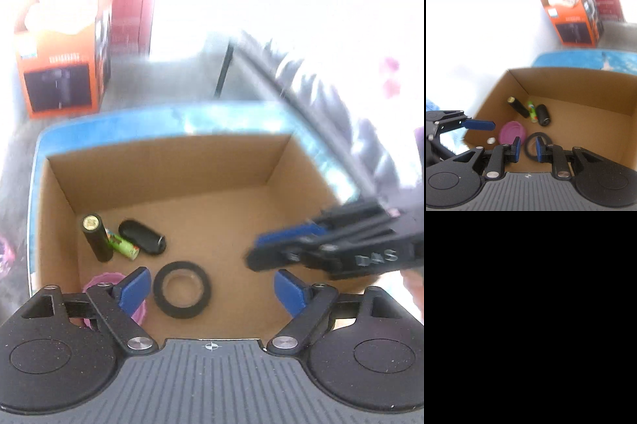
Q1. Estimate how far from the lens the small silver coin seen at x=491, y=140 is.
A1. Approximately 29.8 cm

Q2. Quick one: depth of the pink lid seen at x=511, y=133?
A2. Approximately 30.9 cm

Q3. What's the camera depth reading for pixel x=442, y=129?
A3. Approximately 15.4 cm

Q4. camera to pixel x=598, y=85 distance pls
A4. Approximately 18.5 cm

Q5. Between pixel x=550, y=90 and pixel x=458, y=62, which is nearer the lens?
A5. Pixel x=550, y=90

